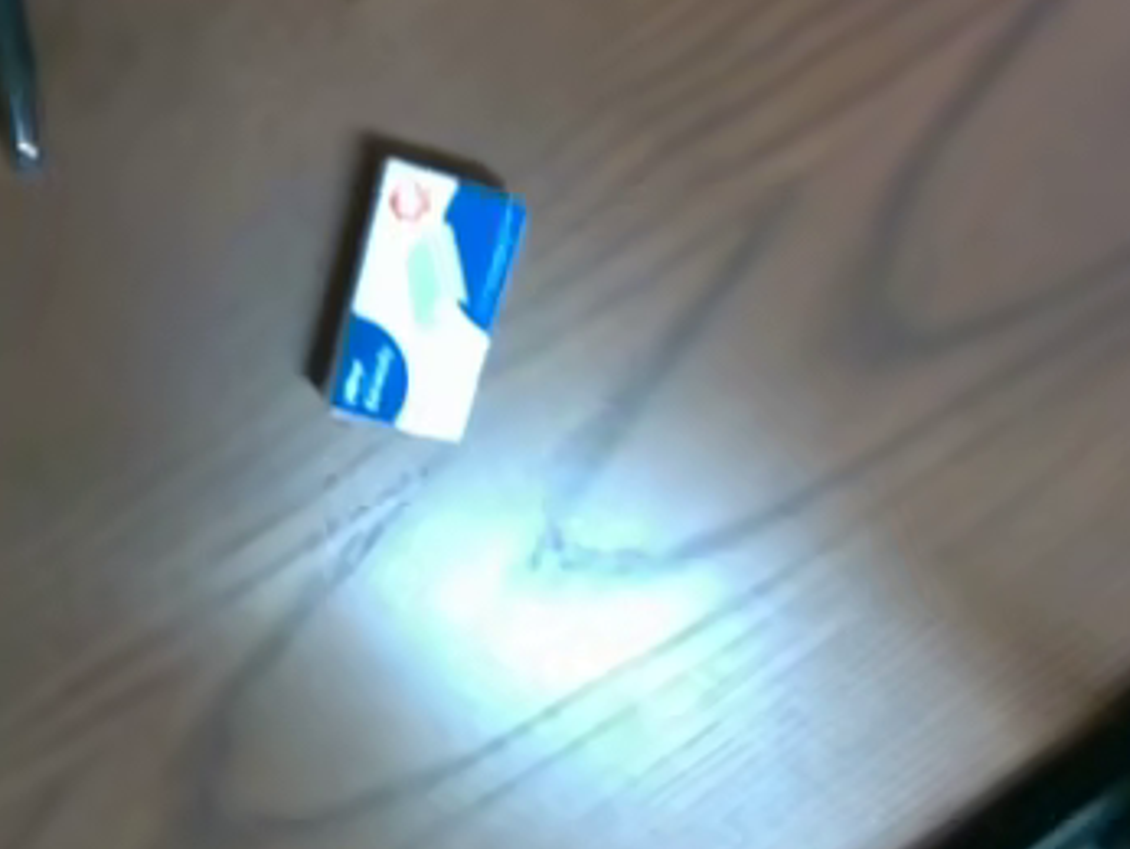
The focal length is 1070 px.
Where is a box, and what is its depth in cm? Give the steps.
Location: (445, 223)
Endpoints: (391, 425), (456, 179)
Size in the image = √((456 - 391)² + (425 - 179)²) = 254 px
Physical size ≈ 5.1 cm
Depth = focal length · physical size / size in the image = 1070 · 5.1 / 254 = 21.5 cm
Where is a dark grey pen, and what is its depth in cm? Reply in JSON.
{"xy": [17, 109], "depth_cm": 19.6}
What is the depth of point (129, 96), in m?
0.204
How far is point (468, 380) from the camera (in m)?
0.226
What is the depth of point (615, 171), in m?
0.231
